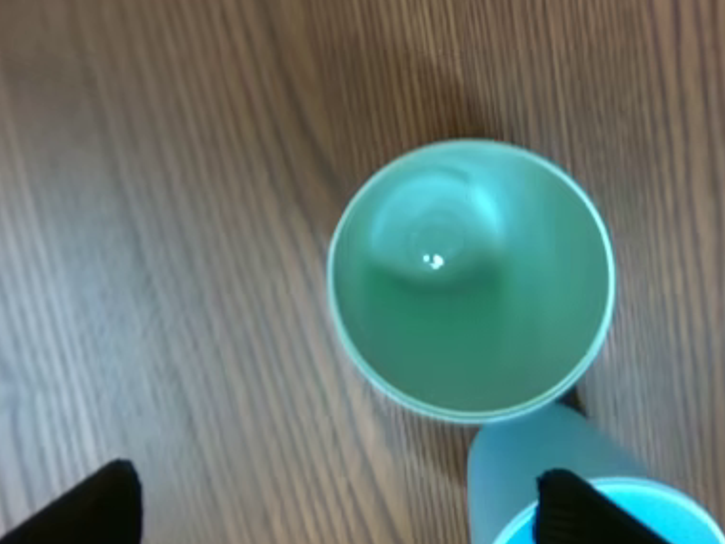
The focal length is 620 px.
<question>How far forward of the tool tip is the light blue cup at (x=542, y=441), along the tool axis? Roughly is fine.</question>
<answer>0.10 metres</answer>
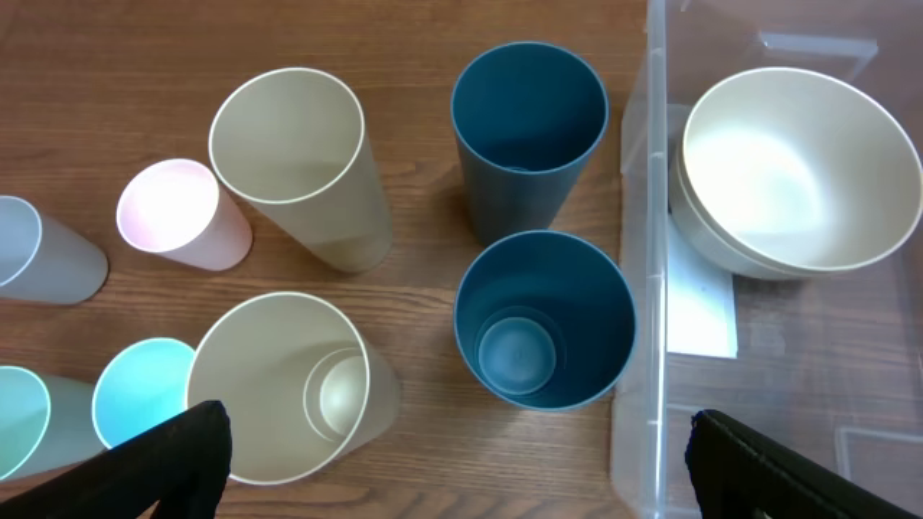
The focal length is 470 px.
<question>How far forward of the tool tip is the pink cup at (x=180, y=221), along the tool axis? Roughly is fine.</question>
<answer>0.27 metres</answer>
